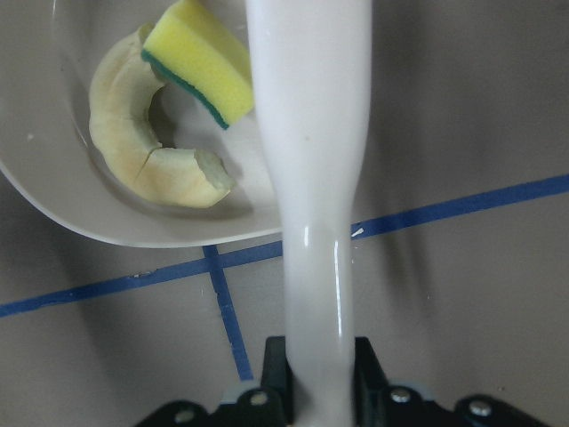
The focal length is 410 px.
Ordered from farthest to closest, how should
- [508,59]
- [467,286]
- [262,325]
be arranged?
[262,325] → [467,286] → [508,59]

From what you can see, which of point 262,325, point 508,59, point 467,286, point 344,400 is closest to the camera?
point 344,400

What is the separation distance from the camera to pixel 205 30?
7.93 inches

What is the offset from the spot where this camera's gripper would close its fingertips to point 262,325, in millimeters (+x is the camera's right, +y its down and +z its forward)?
(-28, 16, 117)

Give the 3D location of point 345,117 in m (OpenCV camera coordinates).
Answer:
(0.021, -0.034, 0.143)

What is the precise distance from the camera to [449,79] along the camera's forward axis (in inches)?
9.07

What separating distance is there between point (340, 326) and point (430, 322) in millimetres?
136

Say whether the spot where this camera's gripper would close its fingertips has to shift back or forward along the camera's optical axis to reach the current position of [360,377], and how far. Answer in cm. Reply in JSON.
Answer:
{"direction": "back", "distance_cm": 2.9}

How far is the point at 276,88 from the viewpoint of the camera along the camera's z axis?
14.2 cm

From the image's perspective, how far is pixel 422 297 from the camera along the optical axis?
25.6 cm

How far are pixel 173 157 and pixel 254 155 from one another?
4.9 cm

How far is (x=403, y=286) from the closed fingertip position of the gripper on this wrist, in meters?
0.11

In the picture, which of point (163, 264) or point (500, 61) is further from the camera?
point (163, 264)

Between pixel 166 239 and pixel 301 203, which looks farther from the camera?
pixel 166 239

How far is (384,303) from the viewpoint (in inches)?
10.25

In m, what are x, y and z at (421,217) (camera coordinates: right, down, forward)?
(0.081, 0.002, 0.247)

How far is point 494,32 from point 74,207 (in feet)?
0.83

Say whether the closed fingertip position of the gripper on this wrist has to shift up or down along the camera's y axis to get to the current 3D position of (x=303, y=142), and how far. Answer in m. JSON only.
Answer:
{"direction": "up", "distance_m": 0.083}

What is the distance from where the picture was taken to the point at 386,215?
0.25 m

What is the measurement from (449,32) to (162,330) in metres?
0.26

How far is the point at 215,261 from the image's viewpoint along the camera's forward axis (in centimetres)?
27.6

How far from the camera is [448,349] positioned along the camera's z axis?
0.26m

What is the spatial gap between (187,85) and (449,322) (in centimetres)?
20.7

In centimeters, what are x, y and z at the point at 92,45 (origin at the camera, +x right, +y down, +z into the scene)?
(-12.2, -10.6, 25.9)

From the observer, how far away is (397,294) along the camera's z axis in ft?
0.85

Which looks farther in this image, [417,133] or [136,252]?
[136,252]

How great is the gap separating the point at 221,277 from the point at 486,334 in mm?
171
